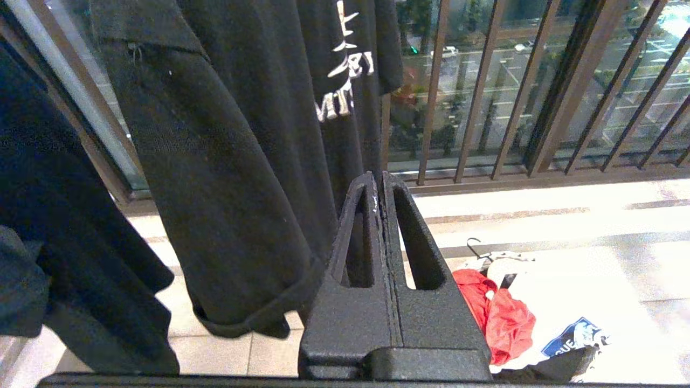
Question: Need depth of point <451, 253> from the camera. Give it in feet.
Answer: 4.4

